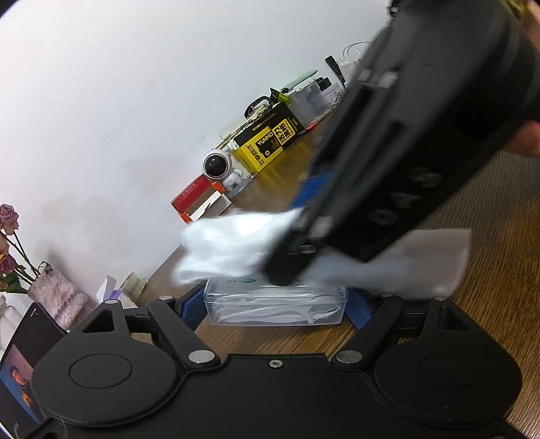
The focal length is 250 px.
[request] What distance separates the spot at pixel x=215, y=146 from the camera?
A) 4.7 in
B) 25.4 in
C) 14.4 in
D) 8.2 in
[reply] B) 25.4 in
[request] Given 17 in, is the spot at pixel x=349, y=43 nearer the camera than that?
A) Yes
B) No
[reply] B) No
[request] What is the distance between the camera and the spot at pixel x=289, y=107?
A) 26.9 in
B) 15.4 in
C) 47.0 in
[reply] A) 26.9 in
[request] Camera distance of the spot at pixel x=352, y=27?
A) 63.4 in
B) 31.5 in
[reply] B) 31.5 in
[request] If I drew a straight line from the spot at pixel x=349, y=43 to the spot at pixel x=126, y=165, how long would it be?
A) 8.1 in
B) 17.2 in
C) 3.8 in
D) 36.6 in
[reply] D) 36.6 in
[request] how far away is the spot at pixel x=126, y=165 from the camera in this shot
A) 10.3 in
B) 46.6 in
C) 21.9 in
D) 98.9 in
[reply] C) 21.9 in
